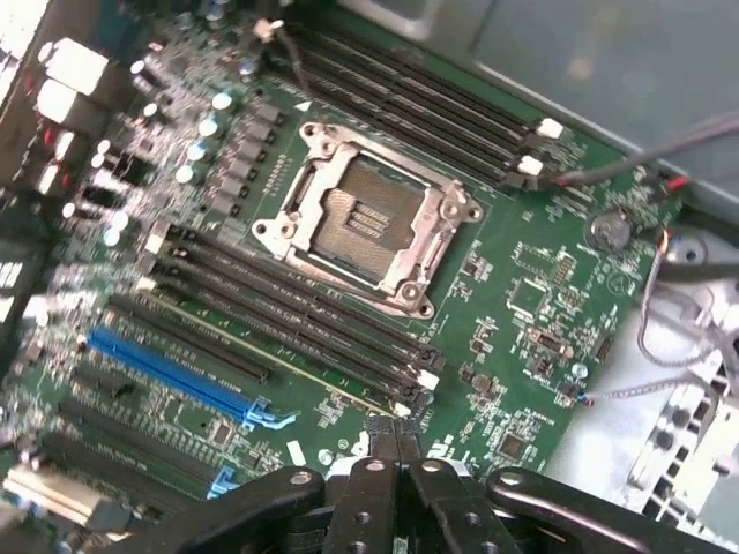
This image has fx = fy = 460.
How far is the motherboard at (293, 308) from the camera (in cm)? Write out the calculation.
True span ~ 28.2 cm
Opposite edges: (68, 203), (563, 434)
Span in pixels = sqrt((563 - 68)**2 + (434 - 203)**2) = 546 px
Depth = focal length * true span / span in pixels = 460 * 28.2 / 546 = 23.8 cm
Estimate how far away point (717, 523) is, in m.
0.160
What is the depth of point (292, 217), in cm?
23.3
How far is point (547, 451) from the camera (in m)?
0.241
